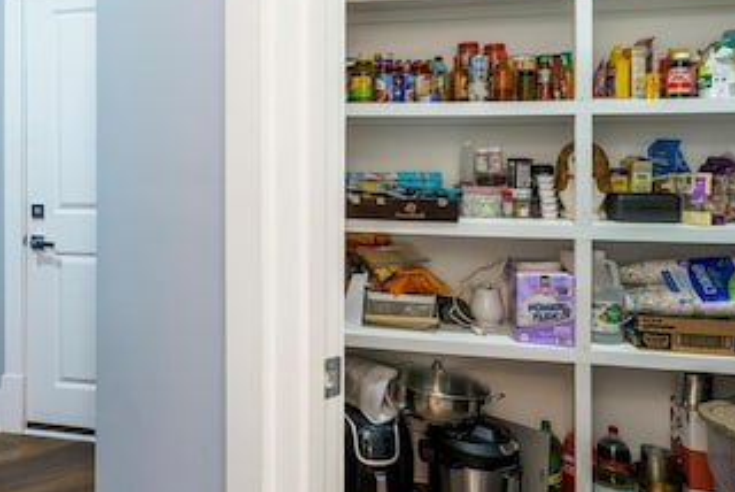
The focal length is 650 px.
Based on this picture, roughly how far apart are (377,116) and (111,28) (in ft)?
3.71

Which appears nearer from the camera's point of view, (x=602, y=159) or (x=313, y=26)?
(x=313, y=26)

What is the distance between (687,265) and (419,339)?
2.87 ft

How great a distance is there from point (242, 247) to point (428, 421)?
1.71 m

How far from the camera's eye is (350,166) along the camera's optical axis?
2.55 metres

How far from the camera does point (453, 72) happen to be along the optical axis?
7.55 feet

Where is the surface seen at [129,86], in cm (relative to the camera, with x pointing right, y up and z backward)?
(-47, 32, -119)

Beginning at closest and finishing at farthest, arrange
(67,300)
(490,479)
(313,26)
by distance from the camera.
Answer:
(313,26) < (490,479) < (67,300)

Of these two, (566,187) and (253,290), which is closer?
(253,290)

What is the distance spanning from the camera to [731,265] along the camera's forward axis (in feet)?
7.70

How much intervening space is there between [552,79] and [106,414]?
67.6 inches

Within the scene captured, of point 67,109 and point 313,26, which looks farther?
point 67,109

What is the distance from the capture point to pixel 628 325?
2.36 meters

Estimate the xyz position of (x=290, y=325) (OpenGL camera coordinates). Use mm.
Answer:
(-109, -104, -887)

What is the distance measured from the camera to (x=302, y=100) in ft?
2.83

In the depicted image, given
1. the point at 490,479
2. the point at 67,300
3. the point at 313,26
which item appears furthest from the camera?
the point at 67,300

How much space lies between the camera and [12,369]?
2.68 metres

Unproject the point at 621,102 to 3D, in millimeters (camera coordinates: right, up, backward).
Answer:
(756, 458, -2172)

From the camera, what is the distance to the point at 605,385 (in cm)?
256

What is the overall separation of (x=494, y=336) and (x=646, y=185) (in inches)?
26.9

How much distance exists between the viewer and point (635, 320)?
232 centimetres

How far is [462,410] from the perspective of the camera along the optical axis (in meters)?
2.37

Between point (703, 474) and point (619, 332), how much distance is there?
49 centimetres
